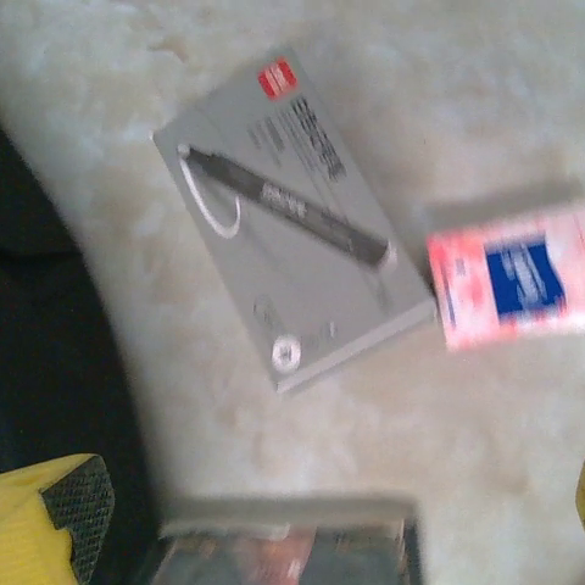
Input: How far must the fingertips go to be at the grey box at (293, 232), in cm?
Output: About 14.9 cm.
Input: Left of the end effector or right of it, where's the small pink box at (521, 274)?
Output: Right.
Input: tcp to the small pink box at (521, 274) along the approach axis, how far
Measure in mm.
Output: About 124 mm.
